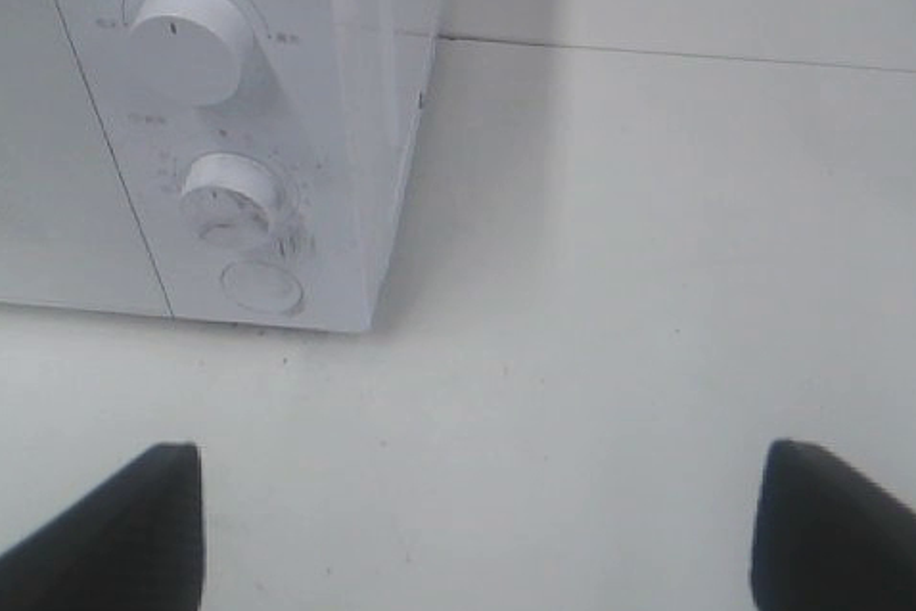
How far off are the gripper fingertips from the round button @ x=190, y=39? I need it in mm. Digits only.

227

